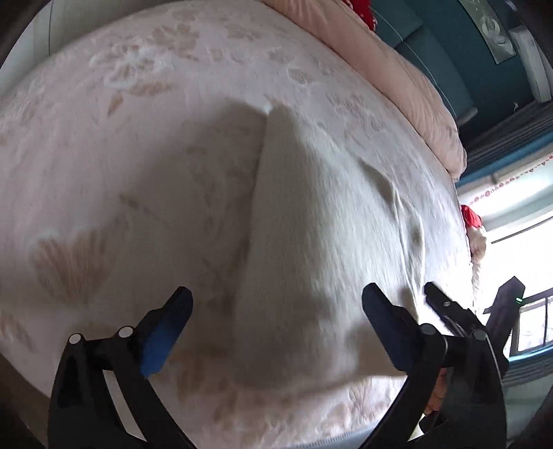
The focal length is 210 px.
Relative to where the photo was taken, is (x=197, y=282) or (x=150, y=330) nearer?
(x=150, y=330)

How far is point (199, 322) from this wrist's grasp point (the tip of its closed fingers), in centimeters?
6.9

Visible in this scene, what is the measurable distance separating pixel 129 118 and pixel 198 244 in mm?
139

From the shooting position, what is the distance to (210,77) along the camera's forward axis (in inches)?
8.38

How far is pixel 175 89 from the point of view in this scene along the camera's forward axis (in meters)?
0.180

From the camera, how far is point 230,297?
15.9 centimetres

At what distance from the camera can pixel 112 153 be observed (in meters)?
0.131

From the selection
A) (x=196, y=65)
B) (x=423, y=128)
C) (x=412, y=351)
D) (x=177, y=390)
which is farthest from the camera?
(x=423, y=128)

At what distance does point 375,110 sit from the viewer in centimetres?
52.6

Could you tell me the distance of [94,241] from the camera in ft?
0.361

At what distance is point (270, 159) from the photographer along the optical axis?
0.184 meters

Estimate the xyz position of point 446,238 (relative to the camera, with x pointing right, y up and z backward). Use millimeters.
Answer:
(638, -50, -604)

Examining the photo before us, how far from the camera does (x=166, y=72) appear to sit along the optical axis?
178mm

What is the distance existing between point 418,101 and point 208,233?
1137mm

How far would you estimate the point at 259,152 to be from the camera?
8.69 inches

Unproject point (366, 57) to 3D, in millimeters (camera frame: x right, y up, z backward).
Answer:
(354, 656, -581)

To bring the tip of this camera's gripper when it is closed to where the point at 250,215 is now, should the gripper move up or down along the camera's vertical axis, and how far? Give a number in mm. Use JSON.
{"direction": "up", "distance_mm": 44}

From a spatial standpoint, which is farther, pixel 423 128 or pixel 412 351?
pixel 423 128

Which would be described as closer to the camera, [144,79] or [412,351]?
[412,351]

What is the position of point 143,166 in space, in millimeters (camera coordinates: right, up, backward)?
(-110, 48, -146)

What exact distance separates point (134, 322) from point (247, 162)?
0.176m

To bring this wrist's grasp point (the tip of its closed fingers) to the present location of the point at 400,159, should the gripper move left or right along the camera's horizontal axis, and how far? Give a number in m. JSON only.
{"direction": "right", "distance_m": 0.343}

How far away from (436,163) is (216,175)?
133.7cm

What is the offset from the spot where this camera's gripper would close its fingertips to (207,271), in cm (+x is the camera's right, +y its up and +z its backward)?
(-5.2, -0.1, -2.5)

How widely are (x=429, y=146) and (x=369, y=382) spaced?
1.288m

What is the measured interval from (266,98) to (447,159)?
4.769ft

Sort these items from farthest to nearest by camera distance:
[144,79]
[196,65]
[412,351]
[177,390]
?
1. [196,65]
2. [144,79]
3. [177,390]
4. [412,351]
